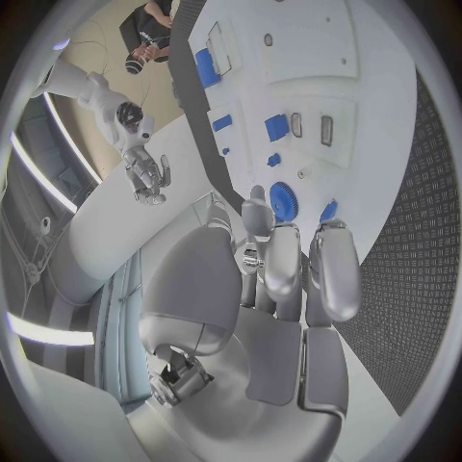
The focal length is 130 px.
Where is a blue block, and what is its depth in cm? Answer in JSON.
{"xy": [278, 125], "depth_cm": 12.1}
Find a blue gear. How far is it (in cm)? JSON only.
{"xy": [284, 204], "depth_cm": 19.9}
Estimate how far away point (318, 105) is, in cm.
8.2
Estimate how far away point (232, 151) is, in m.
0.29
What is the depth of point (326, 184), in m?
0.13
